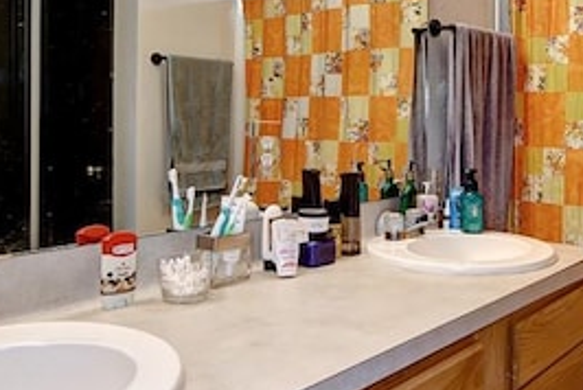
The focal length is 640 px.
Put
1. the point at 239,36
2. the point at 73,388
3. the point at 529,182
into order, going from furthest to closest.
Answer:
the point at 529,182 → the point at 239,36 → the point at 73,388

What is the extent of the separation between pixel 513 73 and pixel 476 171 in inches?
16.9

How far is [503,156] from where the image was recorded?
209 centimetres

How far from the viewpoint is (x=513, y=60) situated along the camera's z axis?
213cm

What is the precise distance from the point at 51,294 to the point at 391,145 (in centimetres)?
101

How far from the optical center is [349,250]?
162 centimetres

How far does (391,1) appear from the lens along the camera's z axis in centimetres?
180

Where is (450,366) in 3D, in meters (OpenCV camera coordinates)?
(0.28, 0.30, 1.16)

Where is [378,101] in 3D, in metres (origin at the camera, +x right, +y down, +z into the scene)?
(0.25, -0.27, 1.81)

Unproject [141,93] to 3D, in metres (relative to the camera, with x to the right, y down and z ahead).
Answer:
(-0.29, -0.21, 1.28)

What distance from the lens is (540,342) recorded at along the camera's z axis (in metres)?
1.42

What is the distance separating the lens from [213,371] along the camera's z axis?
93 cm

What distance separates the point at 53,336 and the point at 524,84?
175 centimetres

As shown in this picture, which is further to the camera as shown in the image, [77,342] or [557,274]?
[557,274]

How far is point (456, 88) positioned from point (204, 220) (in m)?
0.91

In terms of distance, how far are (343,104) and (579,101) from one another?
896mm

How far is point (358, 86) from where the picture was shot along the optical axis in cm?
177

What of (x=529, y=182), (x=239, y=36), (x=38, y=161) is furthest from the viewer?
(x=529, y=182)

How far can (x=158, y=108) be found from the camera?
51.7 inches

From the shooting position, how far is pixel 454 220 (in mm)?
1873

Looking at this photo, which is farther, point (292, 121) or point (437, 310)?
point (292, 121)

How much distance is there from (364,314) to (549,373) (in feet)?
1.92

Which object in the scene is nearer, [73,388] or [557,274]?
[73,388]
